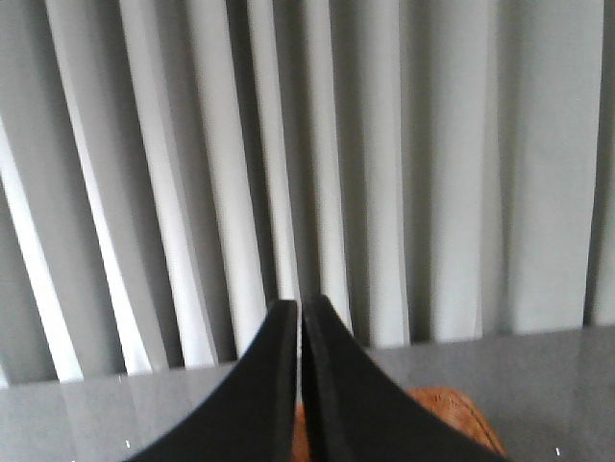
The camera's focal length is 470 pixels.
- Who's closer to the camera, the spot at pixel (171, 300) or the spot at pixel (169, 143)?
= spot at pixel (169, 143)
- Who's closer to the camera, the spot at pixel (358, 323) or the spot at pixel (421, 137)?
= spot at pixel (421, 137)
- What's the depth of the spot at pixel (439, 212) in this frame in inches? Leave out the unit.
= 28.9
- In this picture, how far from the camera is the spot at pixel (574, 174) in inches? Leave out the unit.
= 28.0
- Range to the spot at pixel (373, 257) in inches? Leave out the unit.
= 29.9
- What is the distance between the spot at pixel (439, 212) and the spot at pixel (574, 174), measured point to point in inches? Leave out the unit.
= 7.9
